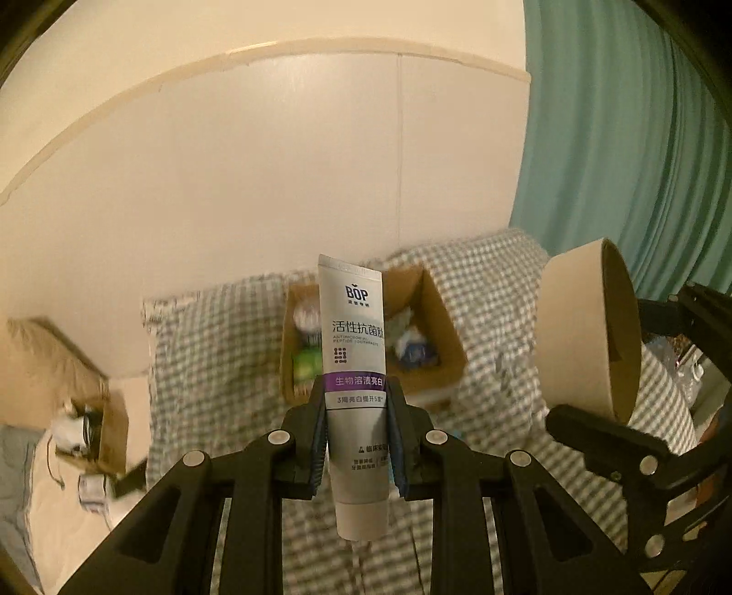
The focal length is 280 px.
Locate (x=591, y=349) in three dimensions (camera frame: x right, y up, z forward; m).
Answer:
(0.076, -0.012, 0.067)

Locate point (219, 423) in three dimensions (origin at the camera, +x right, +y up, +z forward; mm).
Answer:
(-199, -161, 357)

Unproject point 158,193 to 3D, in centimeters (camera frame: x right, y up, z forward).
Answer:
(-32.7, 19.8, 35.2)

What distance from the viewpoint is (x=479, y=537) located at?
0.135 feet

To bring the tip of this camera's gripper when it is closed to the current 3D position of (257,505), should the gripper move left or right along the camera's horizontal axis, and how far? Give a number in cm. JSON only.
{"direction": "left", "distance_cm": 2.3}

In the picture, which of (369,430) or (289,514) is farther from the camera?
(289,514)

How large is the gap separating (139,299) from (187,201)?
0.242 meters

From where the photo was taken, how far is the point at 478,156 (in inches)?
18.81

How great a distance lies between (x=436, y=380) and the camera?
30.2 cm

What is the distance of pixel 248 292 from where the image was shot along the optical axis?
0.458 metres

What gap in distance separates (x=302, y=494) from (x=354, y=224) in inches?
19.65

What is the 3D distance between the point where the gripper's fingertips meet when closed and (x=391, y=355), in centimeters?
29.0

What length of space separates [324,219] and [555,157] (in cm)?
71.2

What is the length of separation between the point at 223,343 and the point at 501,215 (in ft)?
2.174

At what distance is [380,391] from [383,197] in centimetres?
46.2

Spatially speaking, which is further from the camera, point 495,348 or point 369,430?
point 495,348

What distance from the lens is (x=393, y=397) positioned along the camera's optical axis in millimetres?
99

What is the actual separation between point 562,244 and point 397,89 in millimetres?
800

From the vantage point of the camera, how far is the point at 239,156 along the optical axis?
367 millimetres

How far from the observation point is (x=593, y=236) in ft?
2.465

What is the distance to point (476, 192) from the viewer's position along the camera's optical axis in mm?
536

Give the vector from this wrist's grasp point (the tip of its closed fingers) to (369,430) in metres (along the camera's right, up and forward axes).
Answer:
(0.005, -0.007, -0.036)

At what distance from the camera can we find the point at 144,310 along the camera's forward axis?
0.467 meters

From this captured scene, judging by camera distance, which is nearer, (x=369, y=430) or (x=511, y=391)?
(x=369, y=430)

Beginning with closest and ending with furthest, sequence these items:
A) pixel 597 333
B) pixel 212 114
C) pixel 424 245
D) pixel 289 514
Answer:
pixel 597 333, pixel 289 514, pixel 212 114, pixel 424 245

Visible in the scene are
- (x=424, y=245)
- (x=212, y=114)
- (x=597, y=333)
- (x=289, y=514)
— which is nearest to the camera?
(x=597, y=333)

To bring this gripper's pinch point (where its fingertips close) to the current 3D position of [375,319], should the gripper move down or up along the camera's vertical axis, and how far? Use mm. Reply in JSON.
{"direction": "up", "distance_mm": 32}
